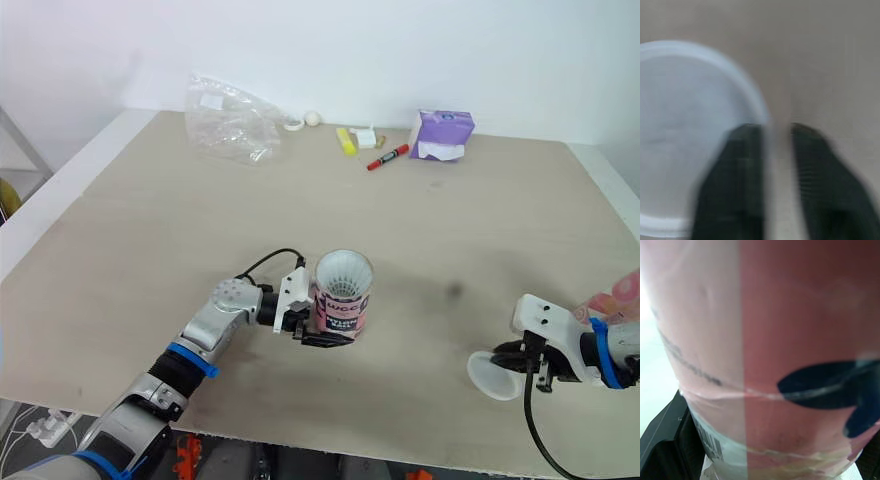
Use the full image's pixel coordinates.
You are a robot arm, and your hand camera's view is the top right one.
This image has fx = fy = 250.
> Give me the range from the camera to the round white translucent plastic lid located at (652, 139). Measure in mm.
101 millimetres.
> Kindly provide the distance between the round white translucent plastic lid located at (652, 139) and the surface at (647, 130). Measure in mm.
4 millimetres.
> Let me check the distance from the surface at (646, 175) to the surface at (822, 32). Measure in mm.
90 millimetres.
> How far is the surface at (749, 76) from the surface at (681, 166)? Measure in mm.
45 millimetres.
> How far back from the lens is the surface at (647, 130)? Measure in mm.
99 millimetres.
